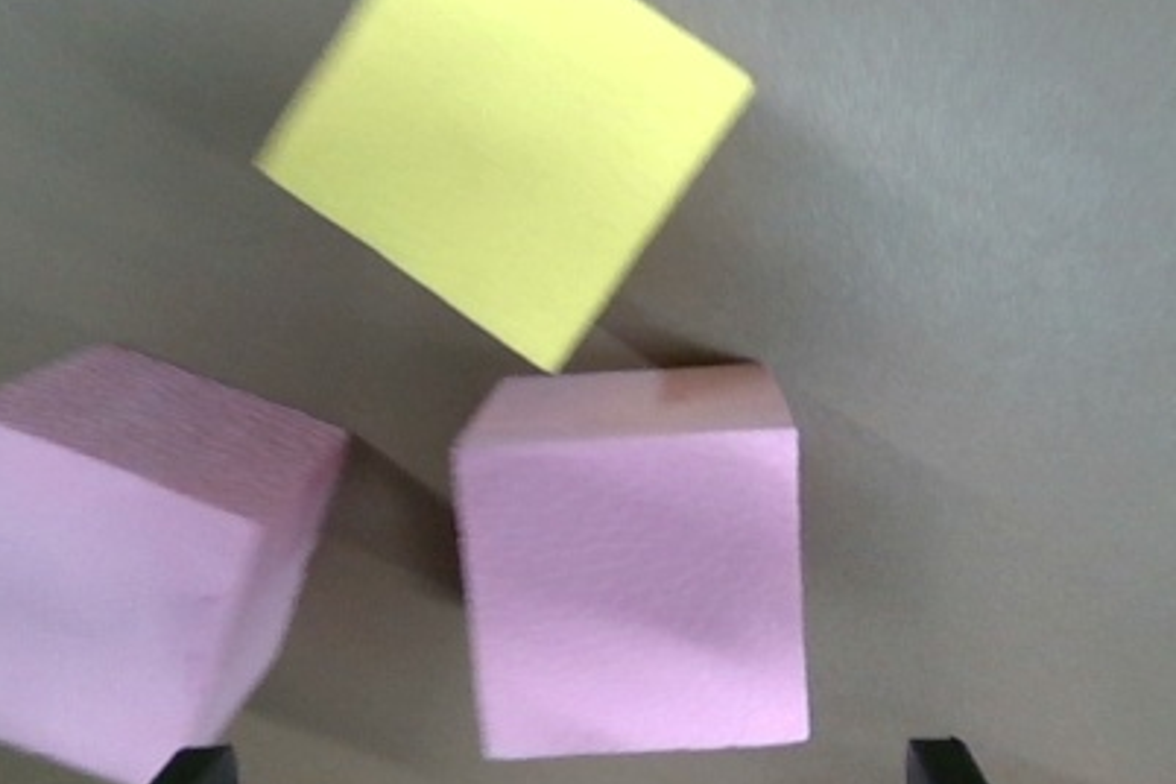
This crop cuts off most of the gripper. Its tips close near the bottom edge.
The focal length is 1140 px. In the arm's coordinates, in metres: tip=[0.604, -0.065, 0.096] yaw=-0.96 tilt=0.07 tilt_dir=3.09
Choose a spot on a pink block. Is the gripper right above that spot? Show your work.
Pink block: at (121, 510)
Where the gripper would land: (600, 629)
Error right in the image: about -0.089 m
Error up in the image: about 0.021 m
Image right, in the arm's axes = (cos(yaw), sin(yaw)) = (cos(-0.96), sin(-0.96)) = (0.574, -0.819)
Image up, in the arm's axes = (-sin(yaw), cos(yaw)) = (0.819, 0.574)
Move = error right * image right + error up * image up = -0.089 * (0.574, -0.819) + 0.021 * (0.819, 0.574) = (-0.034, 0.085) m
Goal = tip + move = (0.604, -0.065) + (-0.034, 0.085) = (0.570, 0.020) m
Length of the move = sqrt((-0.034)^2 + 0.085^2) = 0.092 m
Lined up (within 0.02 m)? 0.092 >= 0.02, so no
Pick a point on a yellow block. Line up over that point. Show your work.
Yellow block: at (504, 121)
Where the gripper would land: (600, 629)
Error right in the image: about -0.015 m
Error up in the image: about 0.091 m
Image right, in the arm's axes = (cos(yaw), sin(yaw)) = (cos(-0.96), sin(-0.96)) = (0.574, -0.819)
Image up, in the arm's axes = (-sin(yaw), cos(yaw)) = (0.819, 0.574)
Move = error right * image right + error up * image up = -0.015 * (0.574, -0.819) + 0.091 * (0.819, 0.574) = (0.066, 0.065) m
Goal = tip + move = (0.604, -0.065) + (0.066, 0.065) = (0.670, 0.000) m
Length of the move = sqrt(0.066^2 + 0.065^2) = 0.093 m
Lined up already (within 0.02 m)? 0.093 >= 0.02, so no
